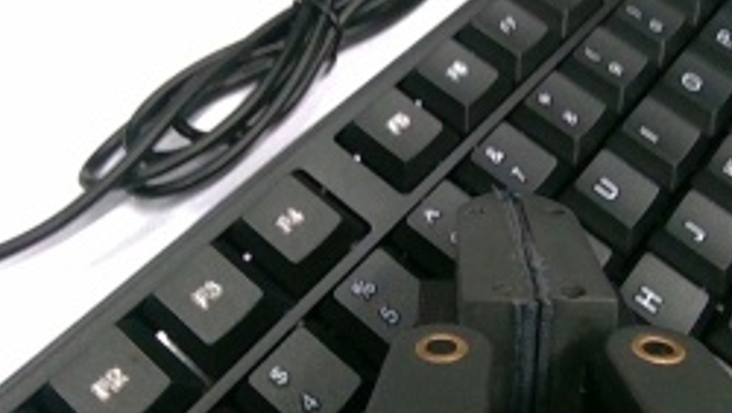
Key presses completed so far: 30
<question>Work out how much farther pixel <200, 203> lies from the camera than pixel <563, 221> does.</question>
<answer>Estimated 5.2 centimetres.</answer>
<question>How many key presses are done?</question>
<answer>30 key presses</answer>
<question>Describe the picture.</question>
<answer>A black gripper is over a black keyboard with pale lettering, and a bundled black cable lies beside it on a white surface.</answer>
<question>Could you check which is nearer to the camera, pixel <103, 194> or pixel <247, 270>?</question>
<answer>Pixel <247, 270>.</answer>
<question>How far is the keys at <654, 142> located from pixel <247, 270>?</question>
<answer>Estimated: 8.5 centimetres.</answer>
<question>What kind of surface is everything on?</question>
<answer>A plain white surface</answer>
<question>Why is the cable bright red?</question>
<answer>The cable is actually black, not red.</answer>
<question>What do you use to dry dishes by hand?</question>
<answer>A dish towel</answer>
